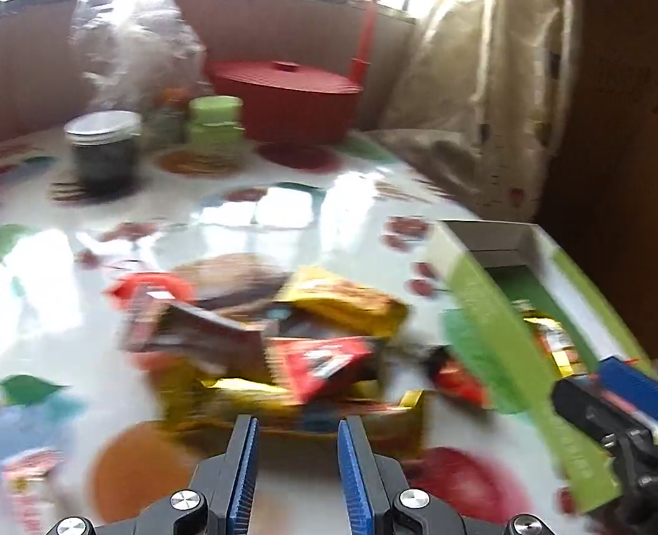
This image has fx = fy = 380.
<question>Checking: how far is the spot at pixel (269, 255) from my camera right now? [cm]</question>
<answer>28 cm</answer>
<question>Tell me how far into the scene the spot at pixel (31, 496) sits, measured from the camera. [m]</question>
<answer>0.11 m</answer>
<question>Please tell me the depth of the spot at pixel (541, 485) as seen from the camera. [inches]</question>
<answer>7 in</answer>
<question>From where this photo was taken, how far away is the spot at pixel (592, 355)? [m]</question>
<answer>0.28 m</answer>
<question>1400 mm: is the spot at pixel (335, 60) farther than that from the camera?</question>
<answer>no</answer>
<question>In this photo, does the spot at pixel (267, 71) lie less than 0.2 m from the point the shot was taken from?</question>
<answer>no</answer>
